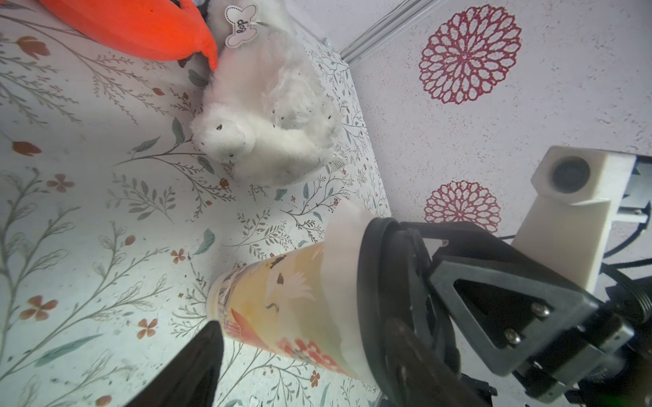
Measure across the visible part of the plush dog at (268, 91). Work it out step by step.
Real span ≈ 12.3 cm
Edges: (209, 83), (330, 101)
Apparent span = sqrt((330 - 209)^2 + (101 - 83)^2) = 122 px
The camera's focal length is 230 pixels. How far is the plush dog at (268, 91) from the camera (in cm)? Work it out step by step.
Distance = focal length * real span / apparent span = 230 * 12.3 / 122 = 23.2 cm
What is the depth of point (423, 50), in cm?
62.0
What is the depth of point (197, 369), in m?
0.066
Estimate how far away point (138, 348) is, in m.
0.168
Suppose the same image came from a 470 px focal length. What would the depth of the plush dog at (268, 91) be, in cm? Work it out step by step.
Distance = focal length * real span / apparent span = 470 * 12.3 / 122 = 47.4 cm
